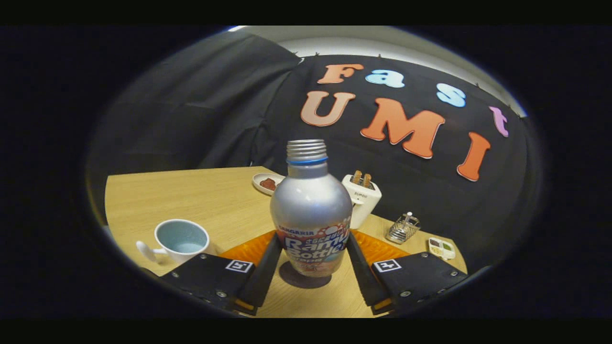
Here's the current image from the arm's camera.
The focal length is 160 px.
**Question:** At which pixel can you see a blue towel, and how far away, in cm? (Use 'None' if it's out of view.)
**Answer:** None

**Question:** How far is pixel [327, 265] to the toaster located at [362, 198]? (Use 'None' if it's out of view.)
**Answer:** roughly 33.2 centimetres

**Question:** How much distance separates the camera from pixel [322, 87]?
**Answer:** roughly 69.2 centimetres

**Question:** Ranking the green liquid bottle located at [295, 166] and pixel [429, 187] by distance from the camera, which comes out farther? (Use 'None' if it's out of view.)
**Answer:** None

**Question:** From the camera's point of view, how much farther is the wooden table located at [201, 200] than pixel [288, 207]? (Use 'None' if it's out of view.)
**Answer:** roughly 23.4 centimetres

